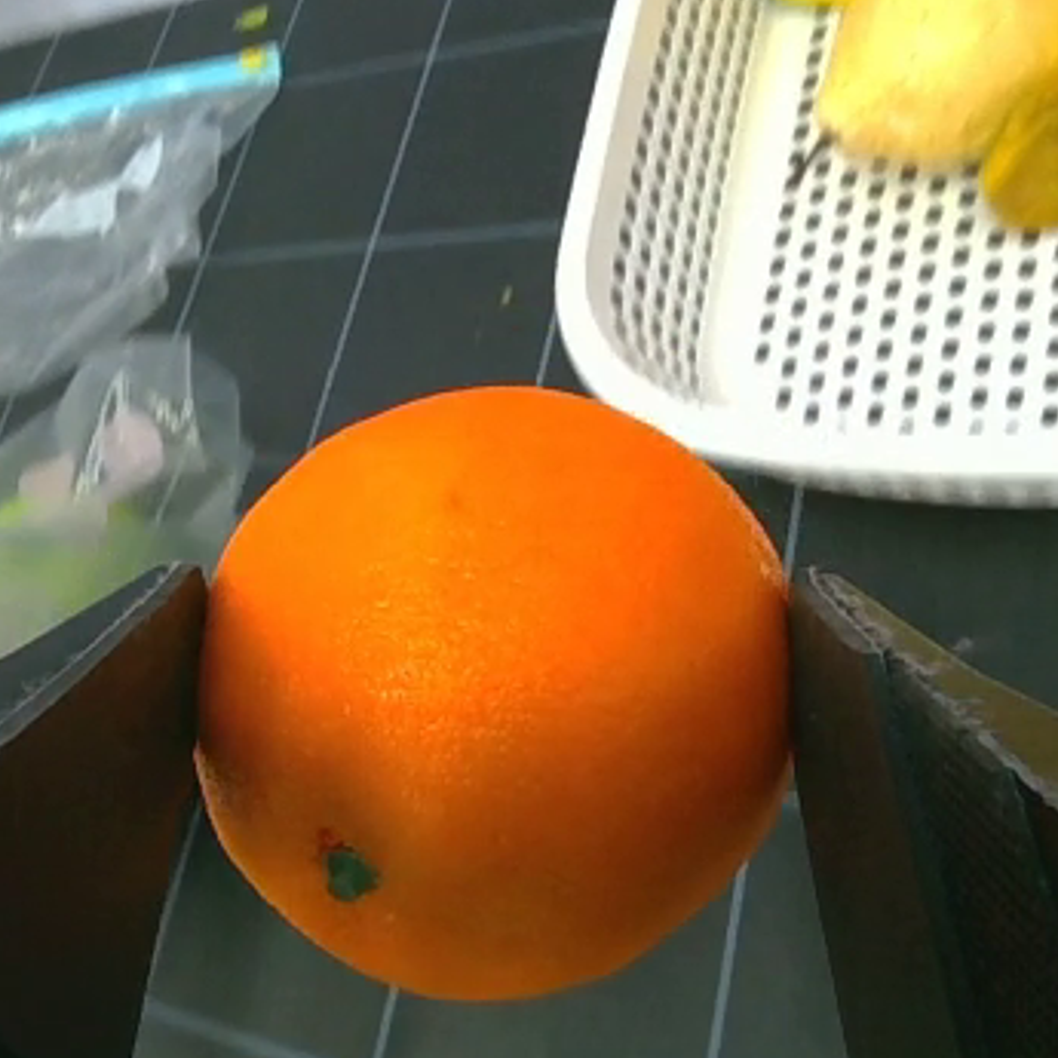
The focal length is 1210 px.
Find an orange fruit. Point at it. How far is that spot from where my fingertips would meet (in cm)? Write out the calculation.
Where the fingertips would meet: pixel (494, 603), depth ≈ 14.9 cm
Orange fruit: pixel (495, 660), depth ≈ 11.8 cm
Ahead = object depth - fingertip depth = 11.8 - 14.9 = -3.1 cm
Right of the fingertips ≈ 0.1 cm
Down from the fingertips ≈ 0.2 cm
Straight-line distance = √(ahead² + right² + down²) = √((-3.1)² + 0.1² + 0.2²) = 3.1 cm
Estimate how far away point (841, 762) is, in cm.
12.3
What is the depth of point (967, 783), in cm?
9.0
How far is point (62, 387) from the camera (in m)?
0.601
